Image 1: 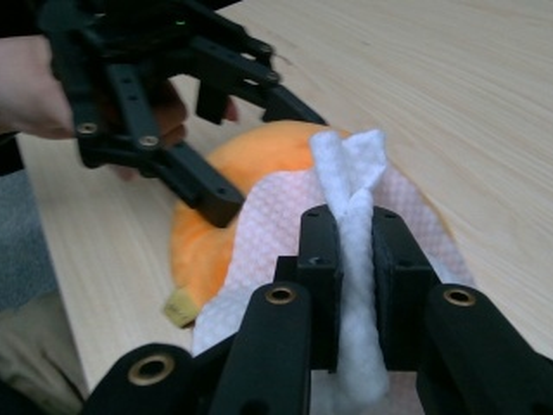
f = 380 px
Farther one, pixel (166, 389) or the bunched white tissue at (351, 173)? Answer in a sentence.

Of pixel (166, 389) and the bunched white tissue at (351, 173), the more distant from the viewpoint is the bunched white tissue at (351, 173).

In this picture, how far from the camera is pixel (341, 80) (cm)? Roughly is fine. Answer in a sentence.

Looking through the camera, pixel (341, 80) is about 36 cm away.

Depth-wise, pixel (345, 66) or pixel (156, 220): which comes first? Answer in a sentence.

In the comparison between pixel (345, 66) and pixel (156, 220), the closer to the camera is pixel (156, 220).

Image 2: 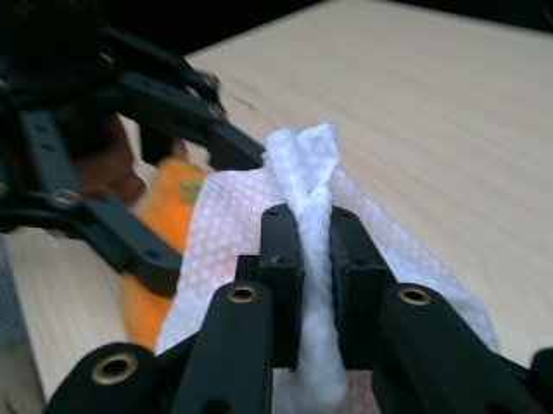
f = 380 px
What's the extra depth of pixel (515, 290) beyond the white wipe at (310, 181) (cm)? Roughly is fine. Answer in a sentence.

In this image, pixel (515, 290) is behind the white wipe at (310, 181) by roughly 9 cm.

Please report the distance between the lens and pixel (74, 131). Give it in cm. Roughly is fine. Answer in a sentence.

The photo places pixel (74, 131) at a depth of 16 cm.

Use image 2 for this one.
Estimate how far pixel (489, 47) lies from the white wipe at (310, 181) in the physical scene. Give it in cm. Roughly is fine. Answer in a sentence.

In the real scene, the white wipe at (310, 181) and pixel (489, 47) are separated by 44 cm, point to point.

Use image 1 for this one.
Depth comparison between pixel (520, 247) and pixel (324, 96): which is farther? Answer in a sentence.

Depth comparison of pixel (520, 247) and pixel (324, 96): the farther is pixel (324, 96).

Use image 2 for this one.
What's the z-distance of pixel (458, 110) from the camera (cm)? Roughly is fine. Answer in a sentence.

Along the camera's viewing axis, pixel (458, 110) is 36 cm out.

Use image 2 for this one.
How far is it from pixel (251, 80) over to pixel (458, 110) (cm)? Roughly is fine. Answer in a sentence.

As the crow flies, pixel (251, 80) to pixel (458, 110) is 24 cm.

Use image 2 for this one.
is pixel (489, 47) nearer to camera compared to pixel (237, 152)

no

